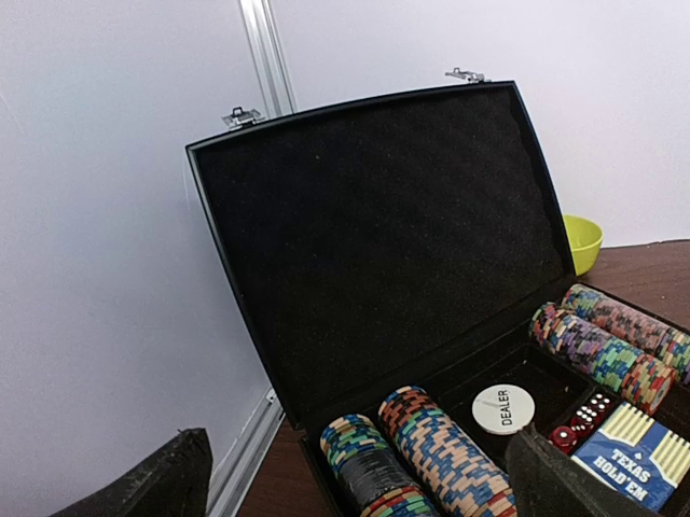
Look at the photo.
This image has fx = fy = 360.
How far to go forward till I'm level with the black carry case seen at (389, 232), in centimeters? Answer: 18.7 centimeters
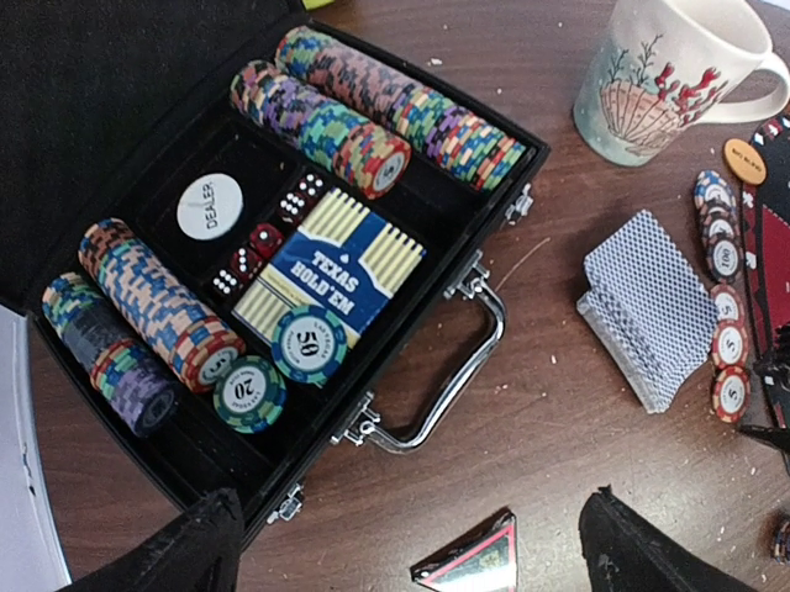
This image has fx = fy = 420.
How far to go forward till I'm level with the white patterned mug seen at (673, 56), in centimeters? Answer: 13.8 centimeters
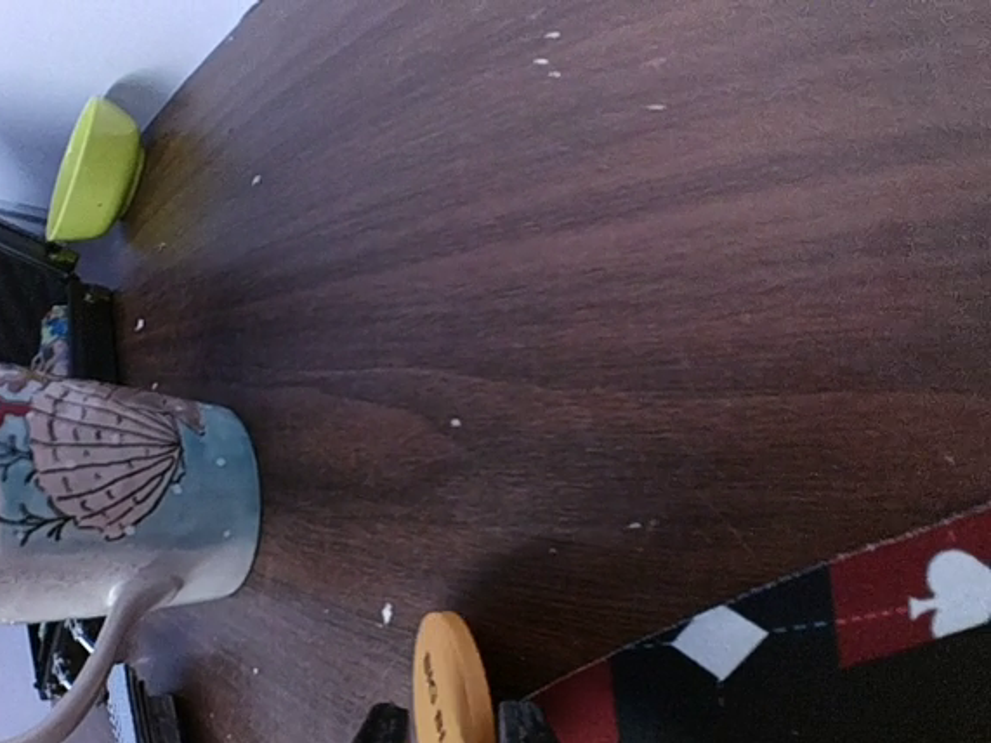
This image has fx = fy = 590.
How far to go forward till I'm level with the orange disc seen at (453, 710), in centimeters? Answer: 0.9 centimeters
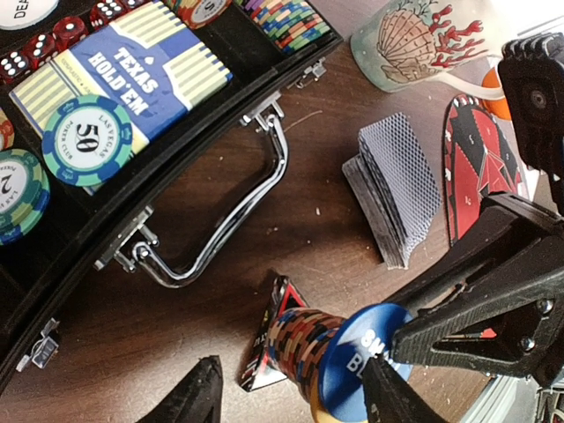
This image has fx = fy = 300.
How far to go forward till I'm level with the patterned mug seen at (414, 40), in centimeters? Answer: 17.5 centimeters
